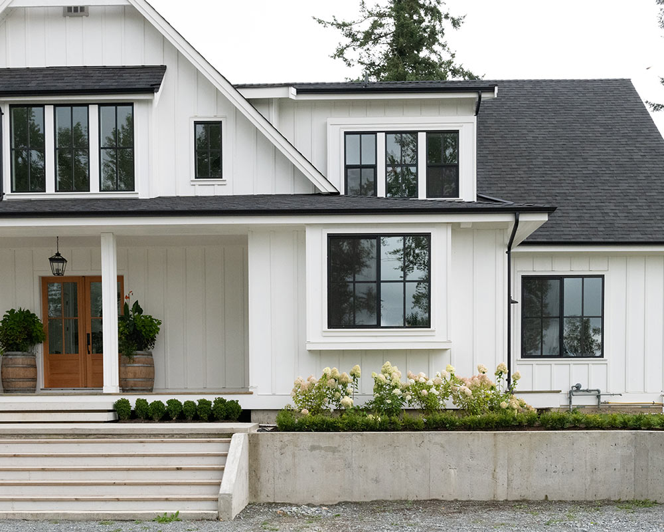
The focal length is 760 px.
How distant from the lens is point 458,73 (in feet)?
101

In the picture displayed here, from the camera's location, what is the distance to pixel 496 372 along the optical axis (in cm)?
1115

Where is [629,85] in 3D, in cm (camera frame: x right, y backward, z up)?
(713, -1831, 433)

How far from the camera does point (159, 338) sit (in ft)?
45.9

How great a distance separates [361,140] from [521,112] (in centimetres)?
525

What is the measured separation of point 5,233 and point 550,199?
1008 cm

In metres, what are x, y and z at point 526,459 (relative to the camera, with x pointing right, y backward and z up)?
(2.49, -9.77, -2.48)

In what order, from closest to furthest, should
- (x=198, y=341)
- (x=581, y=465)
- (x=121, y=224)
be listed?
1. (x=581, y=465)
2. (x=121, y=224)
3. (x=198, y=341)

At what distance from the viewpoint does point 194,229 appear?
12.0 metres

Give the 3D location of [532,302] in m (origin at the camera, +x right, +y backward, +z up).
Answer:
(3.78, -14.34, -0.69)

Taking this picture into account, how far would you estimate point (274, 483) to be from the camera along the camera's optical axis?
9.73 meters

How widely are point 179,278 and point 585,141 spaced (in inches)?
364

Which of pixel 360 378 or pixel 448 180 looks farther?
pixel 448 180

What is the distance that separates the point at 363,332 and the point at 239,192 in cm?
349

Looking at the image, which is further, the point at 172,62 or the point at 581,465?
the point at 172,62

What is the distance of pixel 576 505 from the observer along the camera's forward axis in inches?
376

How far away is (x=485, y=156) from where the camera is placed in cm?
1634

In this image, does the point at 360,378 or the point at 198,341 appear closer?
the point at 360,378

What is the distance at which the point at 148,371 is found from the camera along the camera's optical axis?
12.9 m

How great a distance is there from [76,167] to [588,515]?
9493mm

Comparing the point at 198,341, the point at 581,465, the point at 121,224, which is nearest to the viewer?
the point at 581,465

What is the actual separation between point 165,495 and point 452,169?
7863mm

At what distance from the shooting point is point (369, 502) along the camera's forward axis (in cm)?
972
